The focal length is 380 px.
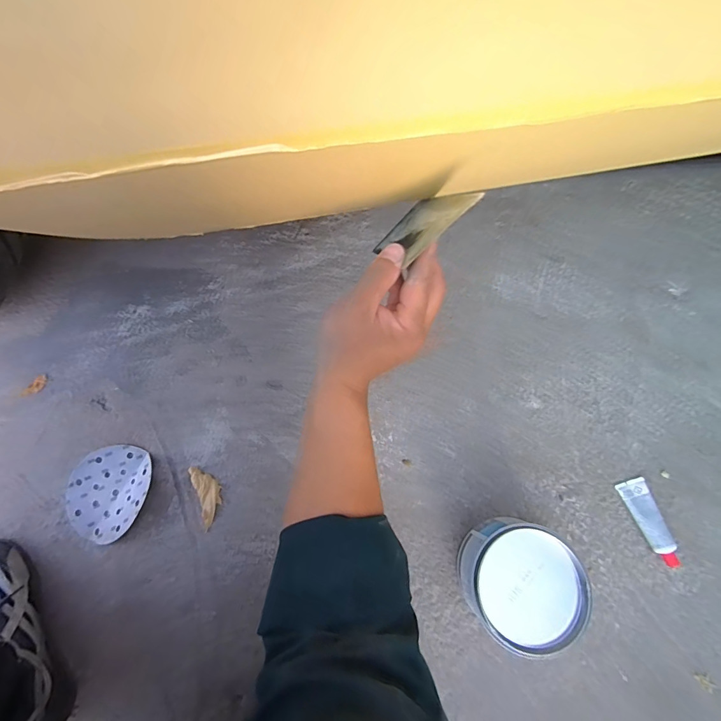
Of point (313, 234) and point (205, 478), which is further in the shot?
point (313, 234)

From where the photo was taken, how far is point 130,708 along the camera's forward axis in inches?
20.97

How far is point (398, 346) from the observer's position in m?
0.306

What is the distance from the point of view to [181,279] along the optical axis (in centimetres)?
69.5

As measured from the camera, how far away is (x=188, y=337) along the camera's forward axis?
66.6 centimetres

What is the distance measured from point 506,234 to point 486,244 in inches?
1.69

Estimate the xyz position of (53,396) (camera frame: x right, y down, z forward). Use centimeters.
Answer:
(-52.1, 6.1, 64.3)

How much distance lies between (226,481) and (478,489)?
0.401 m

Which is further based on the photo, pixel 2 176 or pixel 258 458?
pixel 258 458

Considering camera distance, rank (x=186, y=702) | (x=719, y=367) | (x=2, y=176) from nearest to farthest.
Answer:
(x=2, y=176)
(x=186, y=702)
(x=719, y=367)

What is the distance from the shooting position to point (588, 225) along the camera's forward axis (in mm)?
734

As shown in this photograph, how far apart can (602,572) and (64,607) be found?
2.624 feet

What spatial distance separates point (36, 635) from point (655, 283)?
1122 mm

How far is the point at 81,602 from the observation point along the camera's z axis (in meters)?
0.560

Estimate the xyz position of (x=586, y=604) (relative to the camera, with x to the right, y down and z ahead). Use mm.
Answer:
(291, 313, 488)

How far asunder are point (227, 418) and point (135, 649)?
351mm

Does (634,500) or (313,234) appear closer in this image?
(634,500)

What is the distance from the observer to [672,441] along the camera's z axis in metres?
0.619

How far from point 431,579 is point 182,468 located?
42.5 centimetres

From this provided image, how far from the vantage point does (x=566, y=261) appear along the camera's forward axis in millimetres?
709

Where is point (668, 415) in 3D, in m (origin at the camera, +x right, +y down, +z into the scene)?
(0.513, 0.092, 0.633)

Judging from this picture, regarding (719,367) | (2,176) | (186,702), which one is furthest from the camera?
(719,367)

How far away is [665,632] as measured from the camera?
557 millimetres
